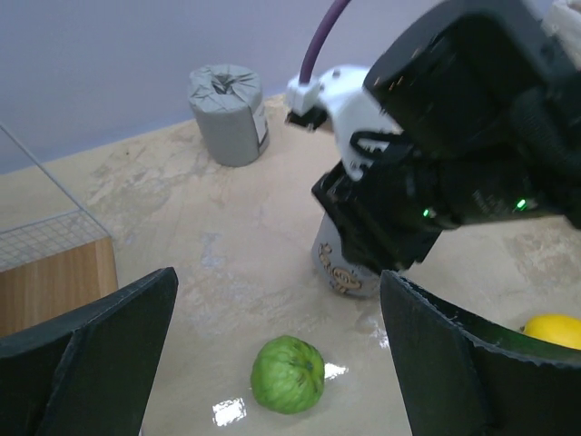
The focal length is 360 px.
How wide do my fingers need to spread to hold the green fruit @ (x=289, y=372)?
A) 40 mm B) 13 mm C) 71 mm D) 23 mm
C) 71 mm
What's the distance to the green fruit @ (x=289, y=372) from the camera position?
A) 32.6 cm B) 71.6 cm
A) 32.6 cm
